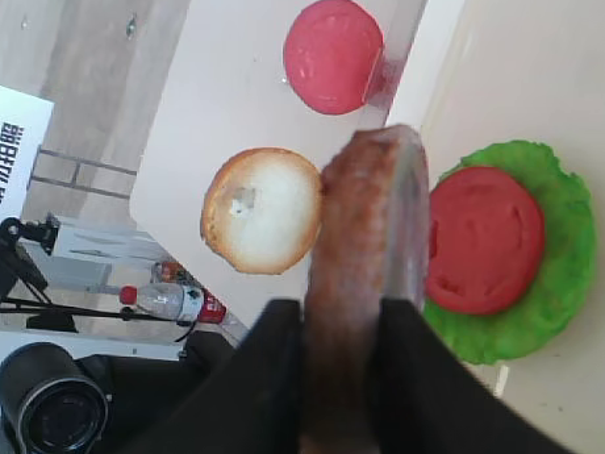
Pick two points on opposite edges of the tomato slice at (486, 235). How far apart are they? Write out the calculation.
True span: about 7.8 cm
Endpoints: (482, 313), (490, 167)
Apparent span = sqrt((490 - 482)^2 + (313 - 167)^2) = 146 px
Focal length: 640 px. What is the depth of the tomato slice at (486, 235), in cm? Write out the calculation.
Depth = focal length * true span / apparent span = 640 * 7.8 / 146 = 34.2 cm
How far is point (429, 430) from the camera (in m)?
0.075
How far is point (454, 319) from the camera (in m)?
0.353
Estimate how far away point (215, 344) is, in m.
0.597
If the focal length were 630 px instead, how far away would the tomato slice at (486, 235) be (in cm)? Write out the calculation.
Depth = focal length * true span / apparent span = 630 * 7.8 / 146 = 33.7 cm
